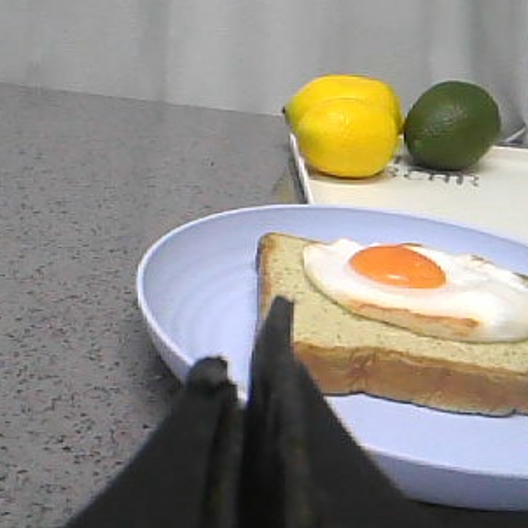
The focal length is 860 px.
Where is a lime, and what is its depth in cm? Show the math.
Pixel: (453, 123)
Endpoints: (415, 162), (486, 91)
Apparent size = sqrt((486 - 415)^2 + (162 - 91)^2) = 100 px
True size: about 7.5 cm
Distance from the camera = focal length * true size / apparent size = 860 * 7.5 / 100 = 64.5 cm
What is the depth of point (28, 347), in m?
0.33
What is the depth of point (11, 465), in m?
0.26
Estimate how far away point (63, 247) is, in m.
0.43
